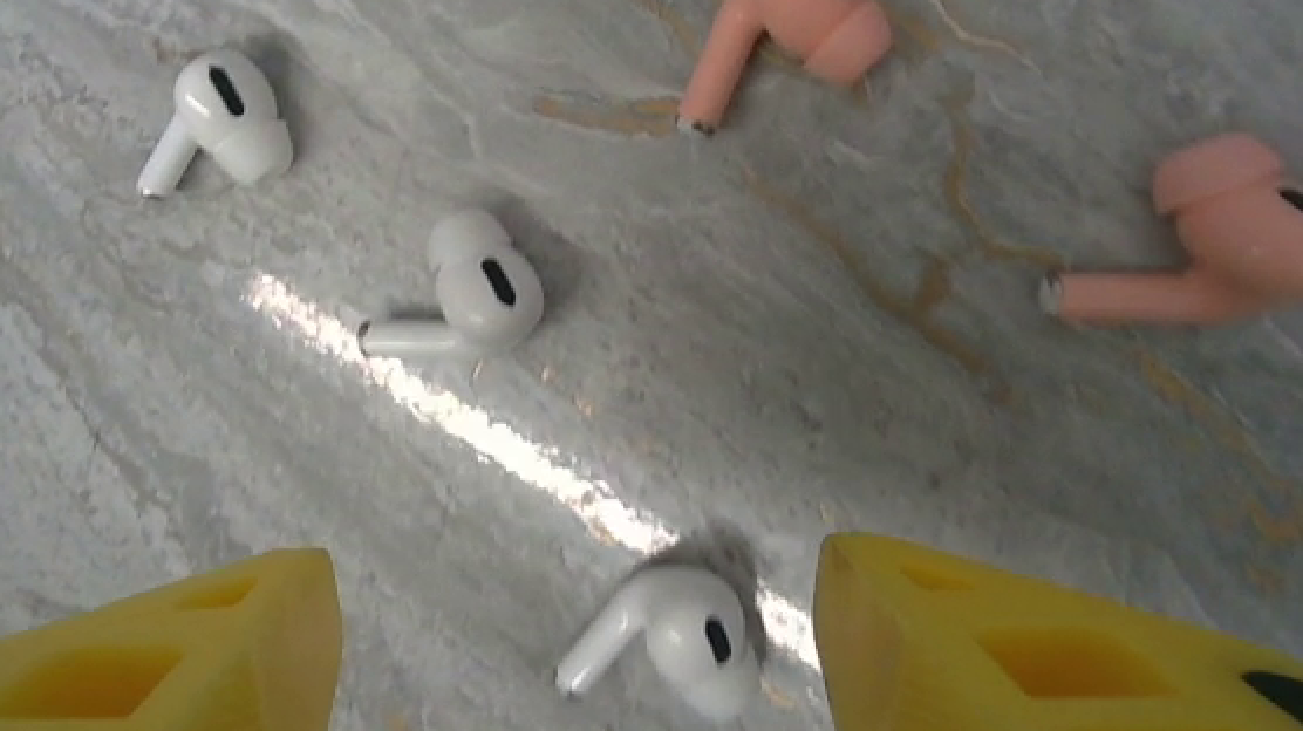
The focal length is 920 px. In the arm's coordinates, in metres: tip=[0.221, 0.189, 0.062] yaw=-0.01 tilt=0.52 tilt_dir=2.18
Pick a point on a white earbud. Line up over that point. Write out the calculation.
White earbud: at (690, 612)
Spot straight below the gripper: (676, 459)
Gap right in the image ≈ 0.004 m
Gap up in the image ≈ -0.018 m
Image right, in the arm's axes = (cos(yaw), sin(yaw)) = (cos(-0.01), sin(-0.01)) = (1.000, -0.010)
Image up, in the arm's axes = (-sin(yaw), cos(yaw)) = (0.010, 1.000)
Move = gap right * image right + gap up * image up = 0.004 * (1.000, -0.010) + (-0.018) * (0.010, 1.000) = (0.004, -0.018) m
New position = tip + move = (0.221, 0.189) + (0.004, -0.018) = (0.225, 0.171) m
Distance to move = sqrt(0.004^2 + (-0.018)^2) = 0.018 m
Already lined up (within 0.02 m)? 0.018 < 0.02, so yes
